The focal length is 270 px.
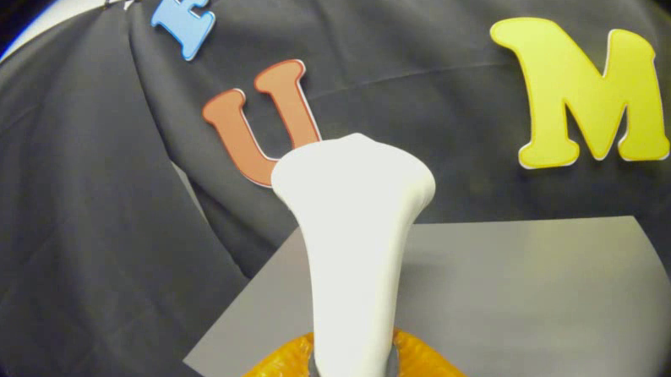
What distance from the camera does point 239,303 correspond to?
0.982 feet

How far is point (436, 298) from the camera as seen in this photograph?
0.22 m

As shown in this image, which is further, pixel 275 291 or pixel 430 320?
pixel 275 291

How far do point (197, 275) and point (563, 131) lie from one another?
896mm

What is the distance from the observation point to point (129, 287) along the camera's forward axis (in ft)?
1.56

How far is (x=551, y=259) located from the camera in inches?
8.20

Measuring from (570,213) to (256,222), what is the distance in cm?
75.0

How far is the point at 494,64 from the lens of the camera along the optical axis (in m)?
0.35

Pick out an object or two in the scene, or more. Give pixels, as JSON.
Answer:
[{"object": "white garment steamer", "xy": [352, 251]}, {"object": "black cloth wall", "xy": [86, 234]}, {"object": "orange textured garment", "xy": [428, 369]}]

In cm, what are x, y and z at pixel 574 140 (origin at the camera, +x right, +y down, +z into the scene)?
(39.5, -11.3, 31.8)

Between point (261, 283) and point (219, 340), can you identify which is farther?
point (261, 283)

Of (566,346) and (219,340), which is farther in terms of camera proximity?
(219,340)

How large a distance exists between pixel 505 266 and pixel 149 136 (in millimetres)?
786

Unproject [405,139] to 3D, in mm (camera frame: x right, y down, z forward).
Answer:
(127, -107, 488)

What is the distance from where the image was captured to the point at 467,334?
0.558 feet

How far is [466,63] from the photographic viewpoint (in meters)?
0.37

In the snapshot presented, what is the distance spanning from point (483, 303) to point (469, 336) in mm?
41

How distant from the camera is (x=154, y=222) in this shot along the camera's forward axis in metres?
0.57
